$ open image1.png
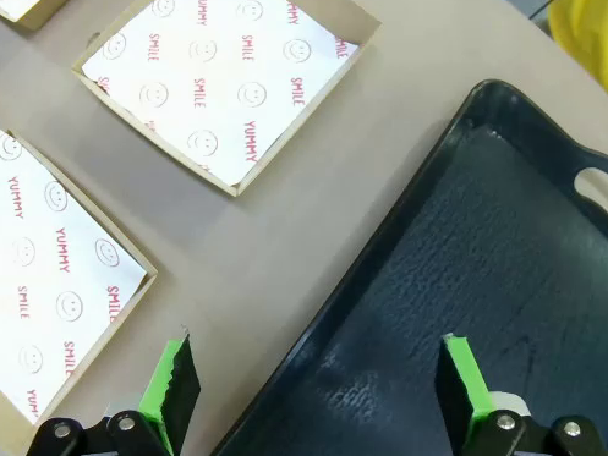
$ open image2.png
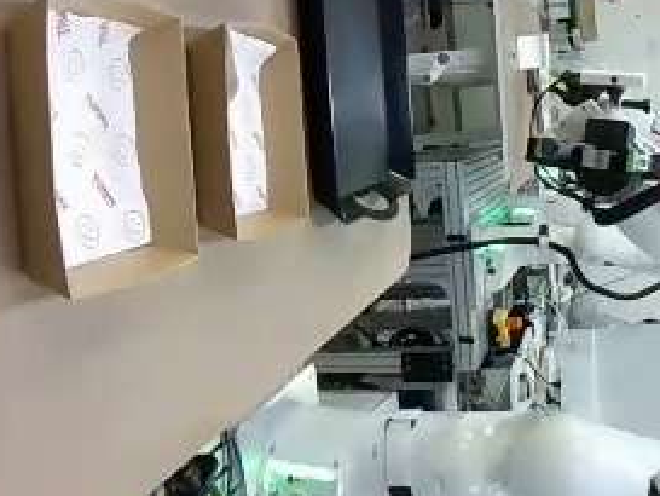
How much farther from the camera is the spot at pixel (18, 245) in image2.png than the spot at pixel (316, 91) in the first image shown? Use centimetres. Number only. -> 13.0
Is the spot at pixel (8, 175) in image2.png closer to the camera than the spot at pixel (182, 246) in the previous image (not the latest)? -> no
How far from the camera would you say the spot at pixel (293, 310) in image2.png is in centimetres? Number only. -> 73.4
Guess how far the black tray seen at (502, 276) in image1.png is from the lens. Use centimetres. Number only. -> 26.4
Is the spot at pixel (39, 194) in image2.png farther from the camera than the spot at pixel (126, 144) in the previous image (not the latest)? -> yes
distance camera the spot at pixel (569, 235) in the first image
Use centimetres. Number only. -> 27.7
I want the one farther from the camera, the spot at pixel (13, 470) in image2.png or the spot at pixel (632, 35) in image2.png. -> spot at pixel (632, 35) in image2.png
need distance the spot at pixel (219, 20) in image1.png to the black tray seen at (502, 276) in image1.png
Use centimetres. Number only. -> 25.2
